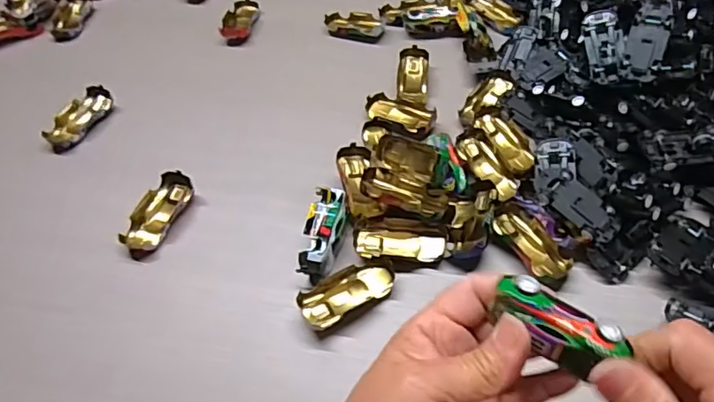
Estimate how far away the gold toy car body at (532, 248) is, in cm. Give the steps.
Edges: (499, 212), (562, 286)
True span ≈ 6.6 cm
Span in the image = √((562 - 499)² + (286 - 212)²) = 97 px
Focal length ≈ 560 px
Distance from the camera = focal length × true span / span in the image = 560 × 6.6 / 97 = 38.1 cm
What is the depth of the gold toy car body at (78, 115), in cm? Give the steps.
Edges: (49, 145), (109, 91)
True span ≈ 7.2 cm
Span in the image = √((109 - 49)² + (145 - 91)²) = 81 px
Distance from the camera = focal length × true span / span in the image = 560 × 7.2 / 81 = 49.8 cm
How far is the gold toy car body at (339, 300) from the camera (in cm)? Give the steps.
Edges: (303, 318), (389, 269)
True span ≈ 6.6 cm
Span in the image = √((389 - 303)² + (318 - 269)²) = 99 px
Distance from the camera = focal length × true span / span in the image = 560 × 6.6 / 99 = 37.3 cm
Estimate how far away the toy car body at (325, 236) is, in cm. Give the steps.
Edges: (333, 188), (311, 283)
True span ≈ 6.8 cm
Span in the image = √((333 - 311)² + (283 - 188)²) = 98 px
Distance from the camera = focal length × true span / span in the image = 560 × 6.8 / 98 = 38.9 cm
